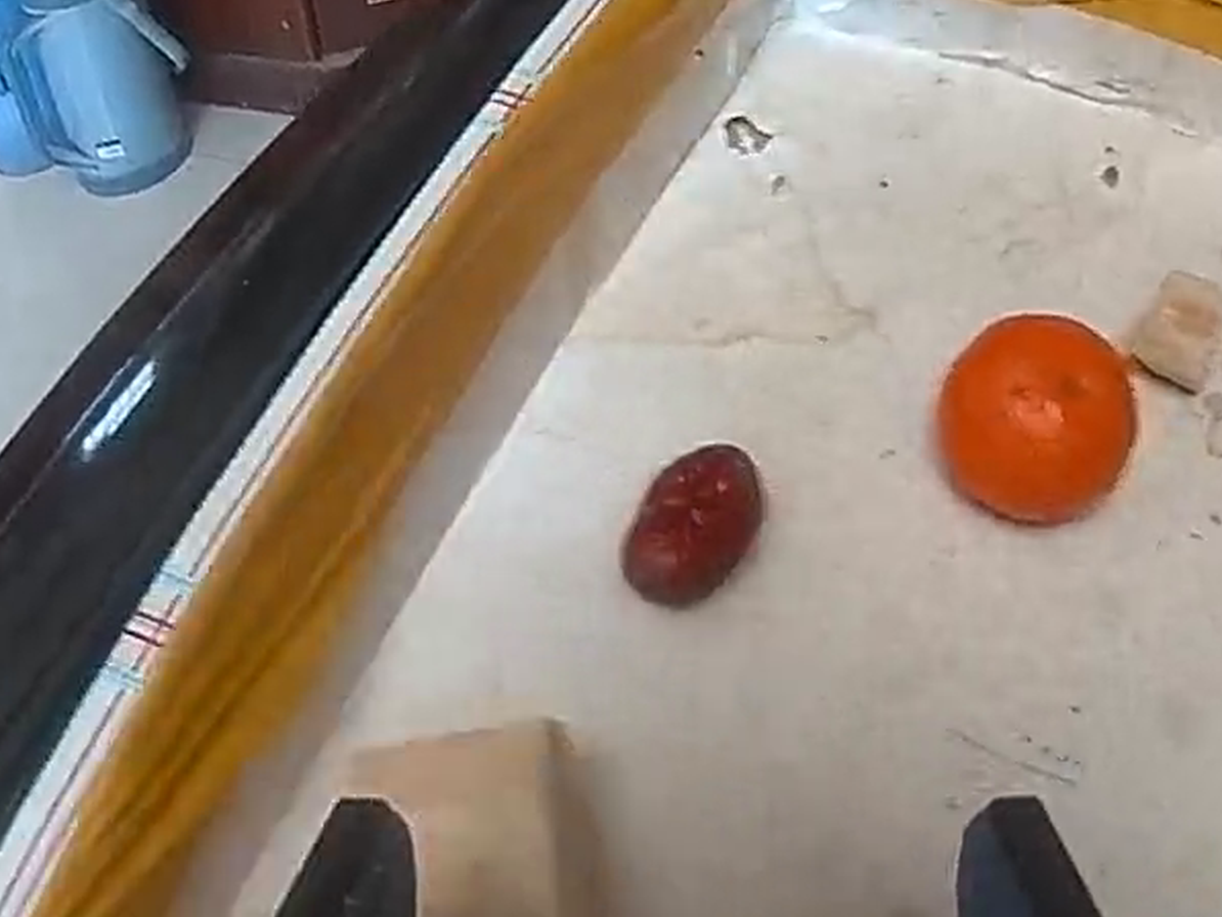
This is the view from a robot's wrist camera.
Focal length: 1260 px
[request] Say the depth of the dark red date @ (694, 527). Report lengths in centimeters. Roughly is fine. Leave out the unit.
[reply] 20
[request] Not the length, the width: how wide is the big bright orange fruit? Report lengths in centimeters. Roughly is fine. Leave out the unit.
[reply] 3
